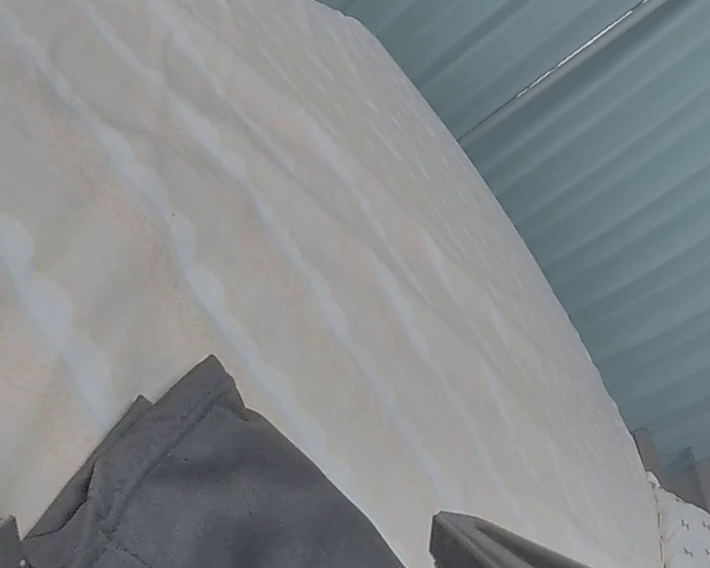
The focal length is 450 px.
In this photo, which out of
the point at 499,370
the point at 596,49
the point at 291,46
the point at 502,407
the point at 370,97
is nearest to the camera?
the point at 502,407

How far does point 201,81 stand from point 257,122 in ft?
0.179

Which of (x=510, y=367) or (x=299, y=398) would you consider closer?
(x=299, y=398)

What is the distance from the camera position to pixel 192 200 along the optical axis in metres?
0.221

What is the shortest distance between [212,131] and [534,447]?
1.437ft

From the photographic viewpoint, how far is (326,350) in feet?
0.835

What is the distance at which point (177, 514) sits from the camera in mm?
127

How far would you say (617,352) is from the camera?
1.577m

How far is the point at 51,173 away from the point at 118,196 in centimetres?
3.3

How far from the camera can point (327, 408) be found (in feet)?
0.763

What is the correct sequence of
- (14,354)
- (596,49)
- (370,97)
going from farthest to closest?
(596,49), (370,97), (14,354)

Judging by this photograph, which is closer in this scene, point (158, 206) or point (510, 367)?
point (158, 206)

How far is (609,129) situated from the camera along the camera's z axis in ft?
4.456

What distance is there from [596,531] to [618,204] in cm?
115.9

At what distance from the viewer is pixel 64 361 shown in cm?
12.8

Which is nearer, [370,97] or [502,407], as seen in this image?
[502,407]

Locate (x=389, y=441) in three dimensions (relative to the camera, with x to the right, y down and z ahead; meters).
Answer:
(0.023, 0.093, 0.263)

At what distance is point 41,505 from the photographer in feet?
0.330

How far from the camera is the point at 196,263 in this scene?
0.203 meters

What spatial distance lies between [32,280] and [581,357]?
1204 millimetres

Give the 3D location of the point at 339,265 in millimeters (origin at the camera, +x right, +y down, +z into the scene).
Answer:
(-10, -12, 306)

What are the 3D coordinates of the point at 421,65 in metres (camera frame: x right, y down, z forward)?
(0.251, -0.729, 1.473)

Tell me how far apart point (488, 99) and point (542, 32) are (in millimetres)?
278
